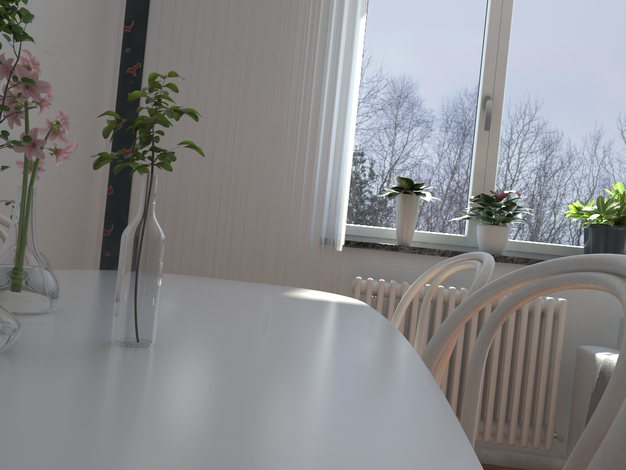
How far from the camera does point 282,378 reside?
0.51 m

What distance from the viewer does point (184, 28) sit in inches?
99.5

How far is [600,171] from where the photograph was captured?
265 centimetres

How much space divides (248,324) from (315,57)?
76.7 inches

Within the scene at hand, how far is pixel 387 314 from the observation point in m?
2.28

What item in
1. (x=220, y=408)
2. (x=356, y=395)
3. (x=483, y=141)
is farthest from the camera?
(x=483, y=141)

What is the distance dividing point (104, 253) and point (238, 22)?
4.18ft

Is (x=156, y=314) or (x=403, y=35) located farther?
(x=403, y=35)

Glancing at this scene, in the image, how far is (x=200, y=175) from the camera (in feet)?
8.24

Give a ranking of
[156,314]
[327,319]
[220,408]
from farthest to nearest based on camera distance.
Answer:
[327,319]
[156,314]
[220,408]

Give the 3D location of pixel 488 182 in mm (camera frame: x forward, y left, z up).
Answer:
(2668, -865, 307)

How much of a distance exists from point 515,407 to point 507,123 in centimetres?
137

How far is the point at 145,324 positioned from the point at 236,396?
184 millimetres

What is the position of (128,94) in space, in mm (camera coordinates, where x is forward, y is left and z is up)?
(2642, 899, 730)

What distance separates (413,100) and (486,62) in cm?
39

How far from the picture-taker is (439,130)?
2.74m

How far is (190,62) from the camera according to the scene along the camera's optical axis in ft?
8.30

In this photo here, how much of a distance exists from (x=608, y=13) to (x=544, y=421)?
1968 mm

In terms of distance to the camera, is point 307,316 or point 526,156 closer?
point 307,316

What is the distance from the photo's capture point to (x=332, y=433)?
1.22 feet

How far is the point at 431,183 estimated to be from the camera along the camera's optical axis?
2.74 m

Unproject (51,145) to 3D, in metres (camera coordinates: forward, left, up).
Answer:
(2.21, 1.07, 0.40)
